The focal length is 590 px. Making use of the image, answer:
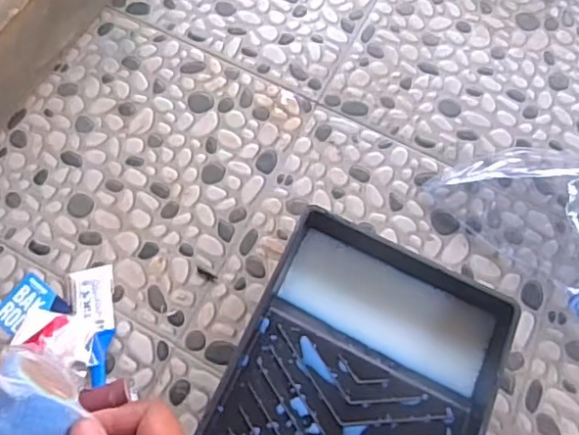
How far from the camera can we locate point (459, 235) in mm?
824

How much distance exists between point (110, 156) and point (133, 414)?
1.796ft

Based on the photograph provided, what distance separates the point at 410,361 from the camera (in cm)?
76.8

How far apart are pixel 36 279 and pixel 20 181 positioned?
0.478 feet

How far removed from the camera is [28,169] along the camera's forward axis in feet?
2.727

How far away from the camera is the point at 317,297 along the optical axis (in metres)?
0.781

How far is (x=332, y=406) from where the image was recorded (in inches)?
28.49

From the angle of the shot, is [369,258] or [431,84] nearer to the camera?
[369,258]

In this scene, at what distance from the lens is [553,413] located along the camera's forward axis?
0.765 meters

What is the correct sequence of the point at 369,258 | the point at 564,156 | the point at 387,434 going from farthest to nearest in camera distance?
1. the point at 564,156
2. the point at 369,258
3. the point at 387,434

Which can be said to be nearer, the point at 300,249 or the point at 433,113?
the point at 300,249

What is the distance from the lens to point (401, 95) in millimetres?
894

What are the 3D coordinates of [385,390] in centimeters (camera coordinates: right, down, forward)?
(11.1, 19.4, 73.3)

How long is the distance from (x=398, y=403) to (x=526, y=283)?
0.239 metres

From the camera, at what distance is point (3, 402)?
0.330m

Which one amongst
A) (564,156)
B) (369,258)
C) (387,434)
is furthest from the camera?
(564,156)

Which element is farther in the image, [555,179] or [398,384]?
[555,179]

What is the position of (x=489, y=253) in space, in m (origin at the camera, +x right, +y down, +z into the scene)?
(0.270, 0.042, 0.823)

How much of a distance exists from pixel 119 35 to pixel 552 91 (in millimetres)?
688

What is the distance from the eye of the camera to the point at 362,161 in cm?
85.8

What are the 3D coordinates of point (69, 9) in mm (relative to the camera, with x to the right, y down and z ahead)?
(-340, -321, 860)

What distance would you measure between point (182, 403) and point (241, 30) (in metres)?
0.550

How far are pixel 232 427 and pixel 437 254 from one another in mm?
342
